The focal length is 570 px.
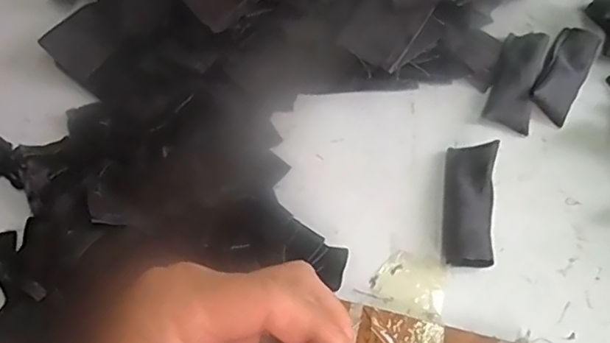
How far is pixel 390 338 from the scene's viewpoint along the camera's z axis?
1.362ft

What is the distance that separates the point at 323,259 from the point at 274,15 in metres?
0.213

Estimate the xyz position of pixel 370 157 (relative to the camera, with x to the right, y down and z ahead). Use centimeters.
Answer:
(5.8, -1.2, 49.5)

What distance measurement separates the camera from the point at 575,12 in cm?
56.0

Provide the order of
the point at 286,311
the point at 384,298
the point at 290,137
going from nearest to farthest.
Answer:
the point at 286,311
the point at 384,298
the point at 290,137

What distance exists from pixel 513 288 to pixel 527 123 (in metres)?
0.152

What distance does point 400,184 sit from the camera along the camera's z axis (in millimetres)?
485

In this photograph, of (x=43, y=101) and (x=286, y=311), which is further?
(x=43, y=101)

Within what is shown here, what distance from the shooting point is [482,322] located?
1.410 ft

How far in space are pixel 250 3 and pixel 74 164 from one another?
19.9 centimetres

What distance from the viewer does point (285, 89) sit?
0.503 m

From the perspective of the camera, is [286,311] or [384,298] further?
[384,298]

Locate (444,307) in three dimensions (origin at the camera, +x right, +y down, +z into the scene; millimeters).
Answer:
(107, 104, 434)

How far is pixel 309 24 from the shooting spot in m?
0.494

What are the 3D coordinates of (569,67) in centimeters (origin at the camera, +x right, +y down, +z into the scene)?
(24.0, -9.5, 51.4)

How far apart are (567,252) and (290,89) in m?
0.268

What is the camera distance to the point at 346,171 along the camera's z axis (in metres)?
0.487

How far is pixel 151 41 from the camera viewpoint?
0.494 meters

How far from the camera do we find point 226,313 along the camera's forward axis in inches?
7.03

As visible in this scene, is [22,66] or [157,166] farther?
[22,66]

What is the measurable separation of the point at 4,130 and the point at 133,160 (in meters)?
0.133

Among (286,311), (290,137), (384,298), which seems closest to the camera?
(286,311)

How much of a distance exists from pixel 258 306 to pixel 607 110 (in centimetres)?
45.7
